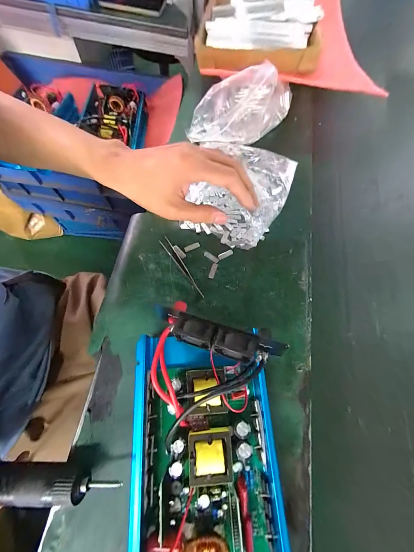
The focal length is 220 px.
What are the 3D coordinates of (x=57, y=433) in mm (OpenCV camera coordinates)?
(-233, 245, 344)

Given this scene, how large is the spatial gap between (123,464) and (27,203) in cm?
96.1

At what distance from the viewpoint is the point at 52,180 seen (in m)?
0.64

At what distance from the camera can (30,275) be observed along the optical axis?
0.38 m

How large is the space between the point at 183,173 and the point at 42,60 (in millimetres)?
933

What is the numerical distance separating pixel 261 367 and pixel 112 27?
907 mm

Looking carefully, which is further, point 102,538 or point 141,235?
point 141,235

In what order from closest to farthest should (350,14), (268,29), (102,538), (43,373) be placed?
(102,538) → (43,373) → (268,29) → (350,14)

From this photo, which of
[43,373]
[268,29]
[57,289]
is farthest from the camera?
[268,29]

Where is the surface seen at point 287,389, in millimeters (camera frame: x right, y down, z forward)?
(105, 148, 289)

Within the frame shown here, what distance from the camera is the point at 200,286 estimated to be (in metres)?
0.34

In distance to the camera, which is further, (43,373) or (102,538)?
(43,373)

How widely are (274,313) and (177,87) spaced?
0.82 m

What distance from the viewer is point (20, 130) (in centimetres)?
24.7

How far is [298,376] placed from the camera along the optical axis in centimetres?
29.7

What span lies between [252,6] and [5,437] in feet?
3.16

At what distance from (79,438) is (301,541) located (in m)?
0.27

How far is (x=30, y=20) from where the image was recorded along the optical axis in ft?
2.01

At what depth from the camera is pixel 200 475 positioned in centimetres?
21.8

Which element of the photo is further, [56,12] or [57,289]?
[56,12]

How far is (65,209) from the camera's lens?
32.63 inches

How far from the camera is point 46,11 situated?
0.58 meters

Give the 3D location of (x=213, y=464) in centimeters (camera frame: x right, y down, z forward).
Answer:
(0.7, 19.0, 22.2)
